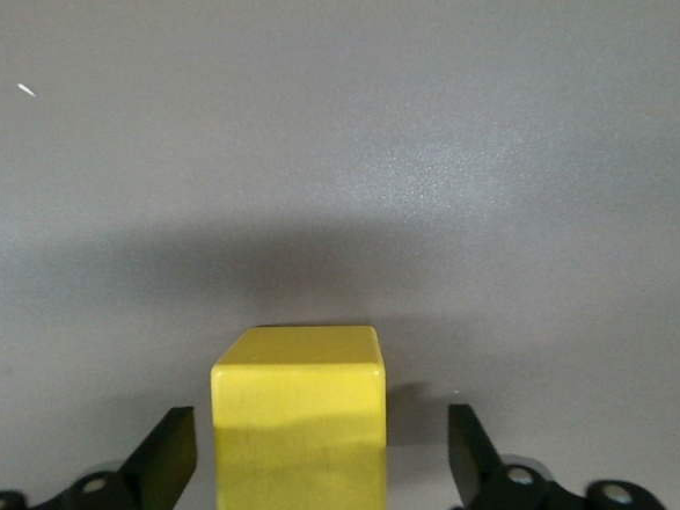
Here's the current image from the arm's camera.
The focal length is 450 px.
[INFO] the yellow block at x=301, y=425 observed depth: 13.1 cm
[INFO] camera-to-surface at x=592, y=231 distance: 16.6 cm
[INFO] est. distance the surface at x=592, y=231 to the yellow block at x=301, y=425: 12.7 cm
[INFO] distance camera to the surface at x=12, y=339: 17.6 cm
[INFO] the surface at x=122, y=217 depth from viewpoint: 17.1 cm
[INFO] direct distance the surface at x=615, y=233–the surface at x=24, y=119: 22.7 cm
